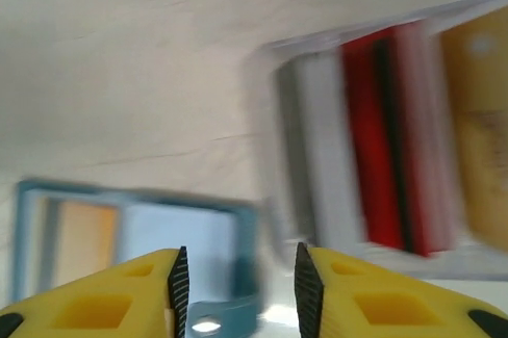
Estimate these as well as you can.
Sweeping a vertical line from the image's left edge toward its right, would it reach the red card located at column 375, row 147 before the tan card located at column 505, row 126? yes
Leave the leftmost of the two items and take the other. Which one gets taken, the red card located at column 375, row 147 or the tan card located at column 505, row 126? the tan card
